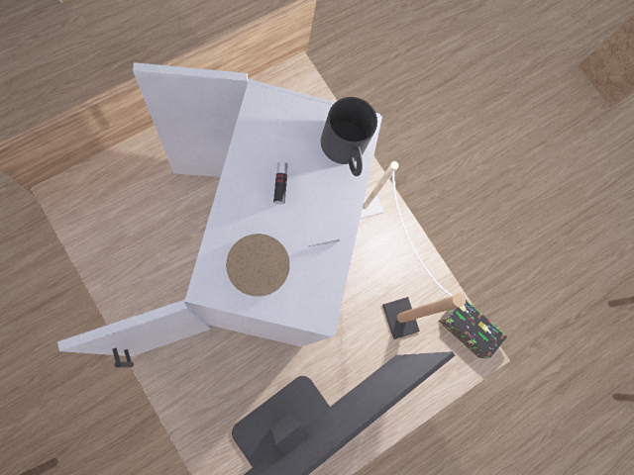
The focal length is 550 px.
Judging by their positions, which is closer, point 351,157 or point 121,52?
point 351,157

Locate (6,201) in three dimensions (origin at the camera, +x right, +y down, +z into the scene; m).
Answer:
(-1.202, -0.140, 2.115)

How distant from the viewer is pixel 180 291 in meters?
1.308

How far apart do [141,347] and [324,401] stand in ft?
1.433

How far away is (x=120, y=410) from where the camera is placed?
1.995 m

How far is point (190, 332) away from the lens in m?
1.185

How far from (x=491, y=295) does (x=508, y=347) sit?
0.722ft

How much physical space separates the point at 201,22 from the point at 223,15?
10.1cm

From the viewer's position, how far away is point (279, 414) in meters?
1.262

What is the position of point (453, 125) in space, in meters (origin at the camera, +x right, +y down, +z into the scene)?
(0.603, -0.498, 2.418)

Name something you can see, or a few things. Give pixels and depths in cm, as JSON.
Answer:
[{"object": "box", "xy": [474, 330], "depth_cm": 129.8}, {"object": "battery", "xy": [280, 183], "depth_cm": 85.3}, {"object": "mug", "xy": [351, 128], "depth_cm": 90.4}, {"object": "monitor", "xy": [329, 423], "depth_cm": 99.7}]

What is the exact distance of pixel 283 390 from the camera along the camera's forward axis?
1275 mm

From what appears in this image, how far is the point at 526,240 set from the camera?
2335 mm

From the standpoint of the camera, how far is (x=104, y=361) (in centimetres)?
202.6

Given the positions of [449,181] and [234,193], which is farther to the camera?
[449,181]

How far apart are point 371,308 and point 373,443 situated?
0.317 m

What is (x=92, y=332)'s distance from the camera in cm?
78.8

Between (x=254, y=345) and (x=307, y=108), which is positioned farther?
(x=254, y=345)
